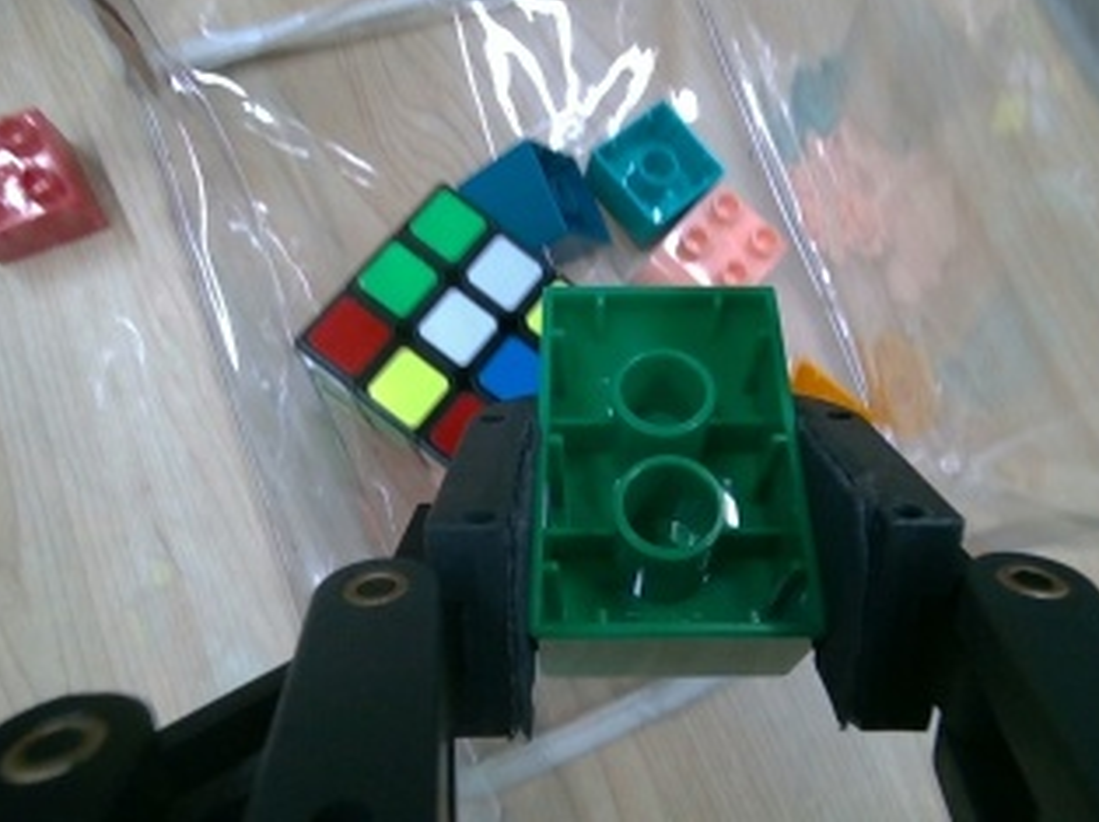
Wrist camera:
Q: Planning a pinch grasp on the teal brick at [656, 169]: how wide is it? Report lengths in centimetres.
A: 3.6
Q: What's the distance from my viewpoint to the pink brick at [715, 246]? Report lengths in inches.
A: 9.6
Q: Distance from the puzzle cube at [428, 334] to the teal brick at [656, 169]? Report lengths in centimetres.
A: 10.4
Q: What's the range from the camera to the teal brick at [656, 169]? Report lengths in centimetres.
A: 24.5
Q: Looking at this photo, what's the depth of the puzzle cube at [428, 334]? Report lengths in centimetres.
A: 18.3
